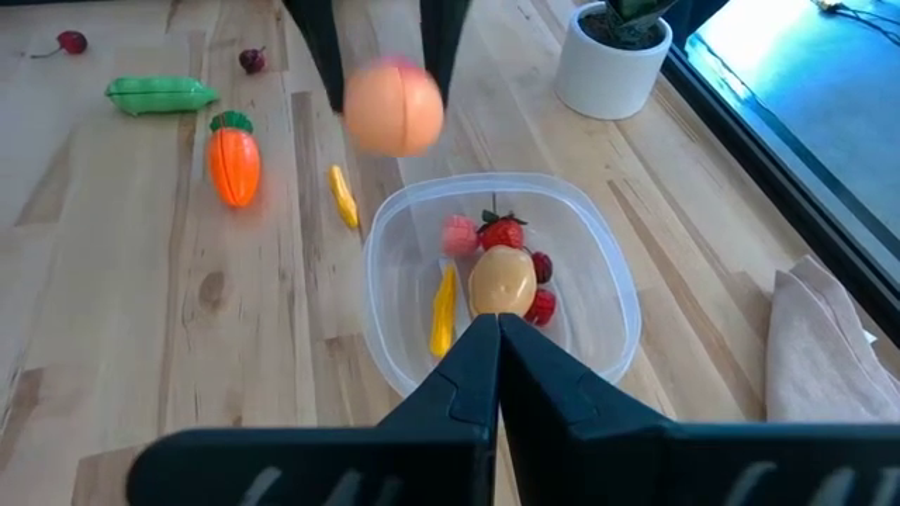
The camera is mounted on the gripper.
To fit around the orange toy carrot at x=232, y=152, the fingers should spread 3.9 cm.
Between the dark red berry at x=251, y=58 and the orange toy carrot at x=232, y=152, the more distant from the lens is the dark red berry.
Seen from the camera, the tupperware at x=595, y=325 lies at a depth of 33.8 cm.
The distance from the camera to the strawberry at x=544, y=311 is 32.0 cm.
